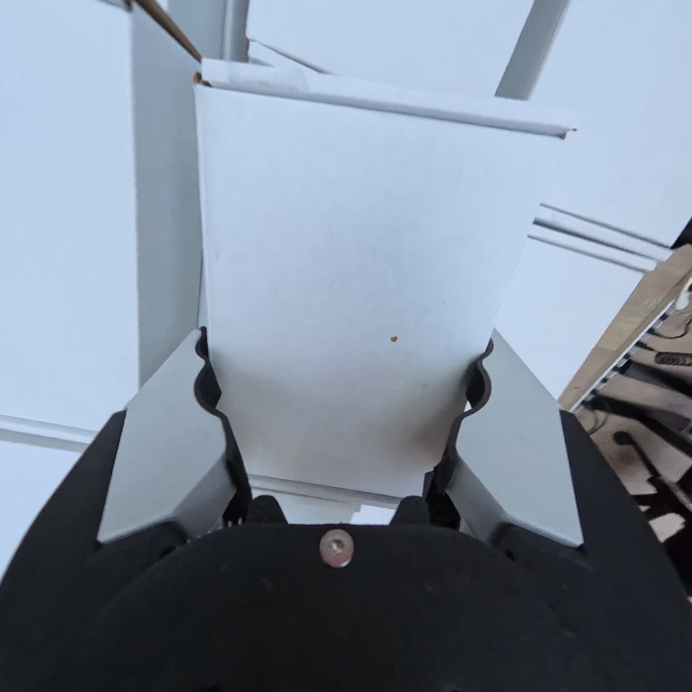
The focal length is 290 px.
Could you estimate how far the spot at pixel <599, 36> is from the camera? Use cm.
11.8 cm.
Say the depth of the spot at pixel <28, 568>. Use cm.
5.2 cm.
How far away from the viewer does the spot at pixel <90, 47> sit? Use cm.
7.5 cm.
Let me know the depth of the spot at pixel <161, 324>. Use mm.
122 mm.
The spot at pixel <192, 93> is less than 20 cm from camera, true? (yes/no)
Yes.
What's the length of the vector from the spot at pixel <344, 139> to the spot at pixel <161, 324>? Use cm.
10.0 cm.
